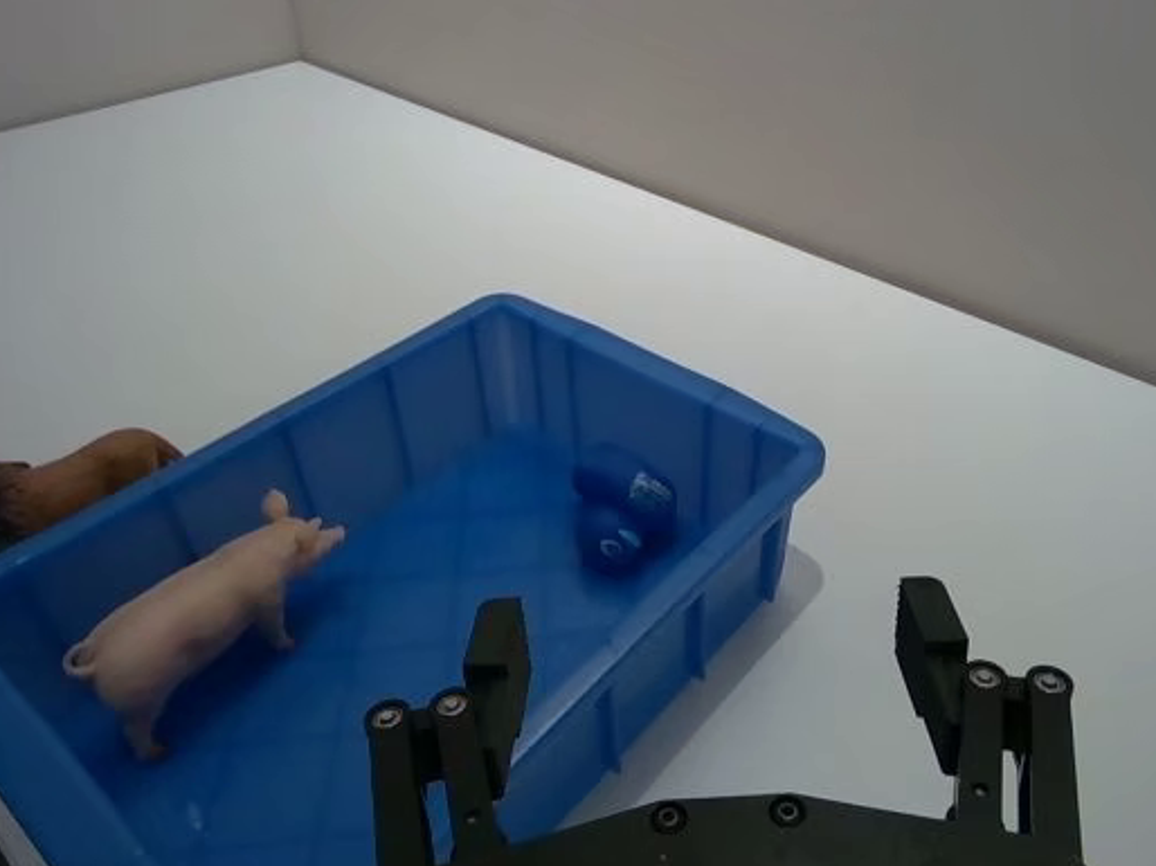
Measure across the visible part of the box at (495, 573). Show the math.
Physical size ≈ 25.5 cm
Endpoints: (19, 826), (788, 418)
Size in the image = √((788 - 19)² + (826 - 418)²) = 871 px
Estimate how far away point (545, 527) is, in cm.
38.4
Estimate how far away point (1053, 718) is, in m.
0.14
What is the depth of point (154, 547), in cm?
30.7
